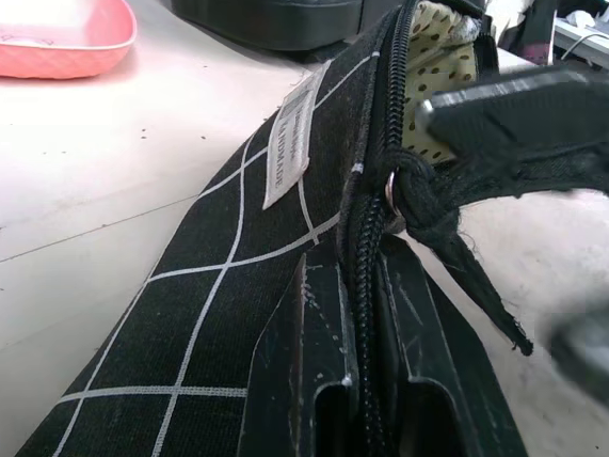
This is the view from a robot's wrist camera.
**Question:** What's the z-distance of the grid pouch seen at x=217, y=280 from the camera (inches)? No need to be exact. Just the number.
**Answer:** 5

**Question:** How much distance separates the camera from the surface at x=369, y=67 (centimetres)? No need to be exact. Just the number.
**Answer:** 11

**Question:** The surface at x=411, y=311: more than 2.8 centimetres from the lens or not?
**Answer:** Yes

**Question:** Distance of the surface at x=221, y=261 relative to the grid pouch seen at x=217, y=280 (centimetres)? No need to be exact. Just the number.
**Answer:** 1

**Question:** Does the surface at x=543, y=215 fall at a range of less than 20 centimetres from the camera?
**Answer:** No

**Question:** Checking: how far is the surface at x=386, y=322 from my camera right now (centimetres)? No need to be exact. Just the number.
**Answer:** 6

